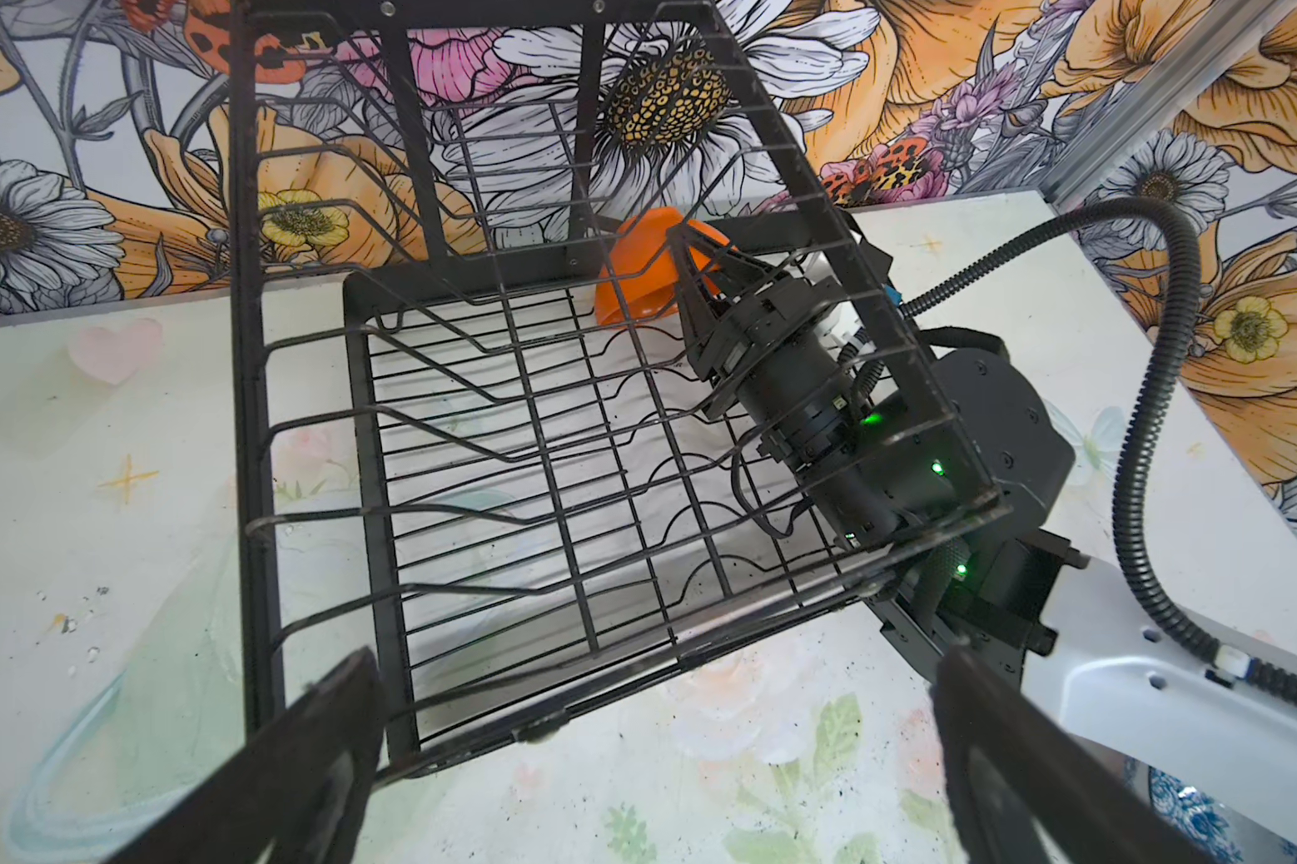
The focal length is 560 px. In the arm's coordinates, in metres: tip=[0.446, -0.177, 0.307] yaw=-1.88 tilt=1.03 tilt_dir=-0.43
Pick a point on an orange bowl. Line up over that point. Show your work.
Orange bowl: at (658, 287)
Where the gripper would land: (564, 727)
Offset right in the picture ≈ 0.035 m
Offset up in the picture ≈ 0.222 m
Picture right, in the arm's axes = (cos(yaw), sin(yaw)) = (cos(-1.88), sin(-1.88)) = (-0.304, -0.953)
Picture up, in the arm's axes = (-sin(yaw), cos(yaw)) = (0.953, -0.304)
Move = offset right * picture right + offset up * picture up = 0.035 * (-0.304, -0.953) + 0.222 * (0.953, -0.304) = (0.201, -0.101) m
New position = tip + move = (0.446, -0.177) + (0.201, -0.101) = (0.647, -0.278) m
Length of the move = sqrt(0.201^2 + (-0.101)^2) = 0.225 m
Lined up already (within 0.02 m)? 0.225 >= 0.02, so no
